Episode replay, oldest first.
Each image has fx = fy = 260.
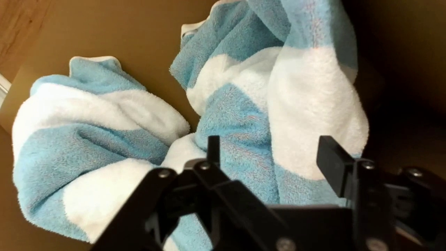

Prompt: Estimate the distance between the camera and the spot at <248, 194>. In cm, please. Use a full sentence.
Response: The z-distance from the camera to the spot at <248, 194> is 9.5 cm.

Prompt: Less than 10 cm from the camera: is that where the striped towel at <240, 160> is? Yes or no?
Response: no

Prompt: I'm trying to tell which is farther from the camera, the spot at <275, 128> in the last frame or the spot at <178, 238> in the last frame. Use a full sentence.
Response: Checking the spot at <275, 128> in the last frame against the spot at <178, 238> in the last frame, the farther from the camera turns out to be the spot at <178, 238> in the last frame.

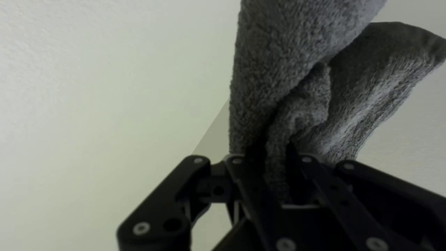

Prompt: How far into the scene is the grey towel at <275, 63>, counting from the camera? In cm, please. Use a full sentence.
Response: Measured from the camera, the grey towel at <275, 63> is 11.6 cm away.

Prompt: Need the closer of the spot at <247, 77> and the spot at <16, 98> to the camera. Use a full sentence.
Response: Between the spot at <247, 77> and the spot at <16, 98>, the one that comes first in depth is the spot at <247, 77>.

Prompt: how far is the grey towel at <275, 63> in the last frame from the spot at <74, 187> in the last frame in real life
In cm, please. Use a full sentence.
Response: The estimated distance from the grey towel at <275, 63> in the last frame to the spot at <74, 187> in the last frame is 74.3 cm.

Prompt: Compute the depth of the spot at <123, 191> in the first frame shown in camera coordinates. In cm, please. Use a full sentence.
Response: The spot at <123, 191> in the first frame shown sits 27.0 cm from the camera.

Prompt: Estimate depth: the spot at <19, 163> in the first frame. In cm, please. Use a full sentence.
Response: In camera coordinates, the spot at <19, 163> in the first frame has a depth of 28.3 cm.

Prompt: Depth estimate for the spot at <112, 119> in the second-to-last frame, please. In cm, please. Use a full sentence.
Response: The distance from the camera to the spot at <112, 119> in the second-to-last frame is 31.8 cm.

